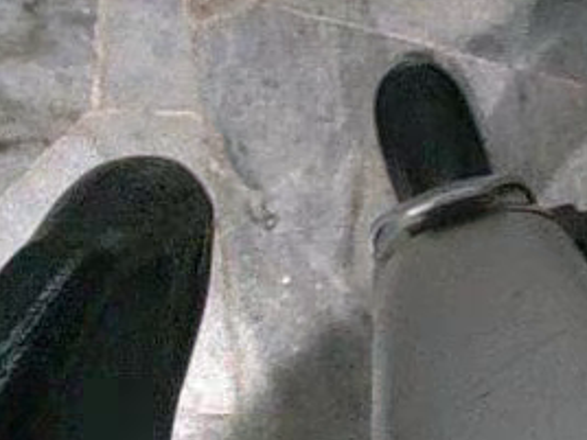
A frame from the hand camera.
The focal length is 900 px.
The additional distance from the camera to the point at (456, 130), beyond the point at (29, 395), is 52.2 centimetres.
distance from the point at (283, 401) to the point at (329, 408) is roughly 3.5 centimetres
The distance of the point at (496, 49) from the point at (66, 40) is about 30.2 centimetres.
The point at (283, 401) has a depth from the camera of 68.0 centimetres.
